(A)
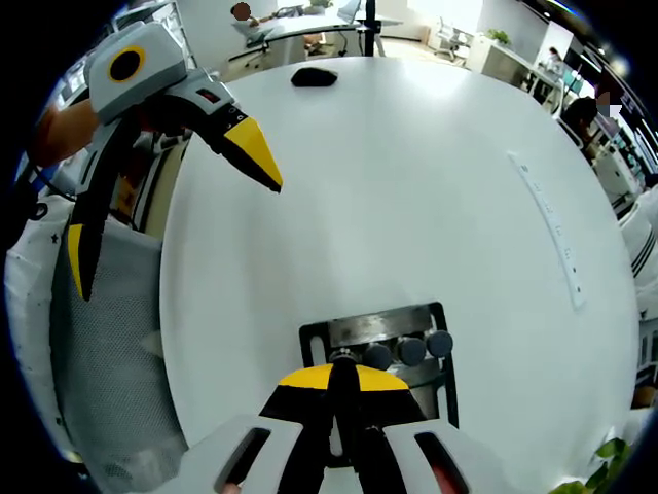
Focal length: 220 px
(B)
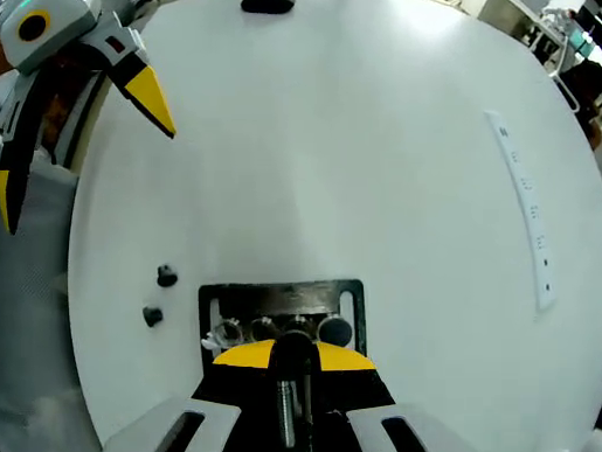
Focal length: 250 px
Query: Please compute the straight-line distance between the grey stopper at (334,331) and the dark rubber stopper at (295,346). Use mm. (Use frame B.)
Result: Roughly 26 millimetres.
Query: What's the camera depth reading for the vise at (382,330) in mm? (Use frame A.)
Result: Roughly 151 millimetres.
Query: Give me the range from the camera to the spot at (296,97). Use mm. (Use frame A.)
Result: Roughly 320 millimetres.
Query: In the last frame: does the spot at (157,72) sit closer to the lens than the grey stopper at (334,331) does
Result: No.
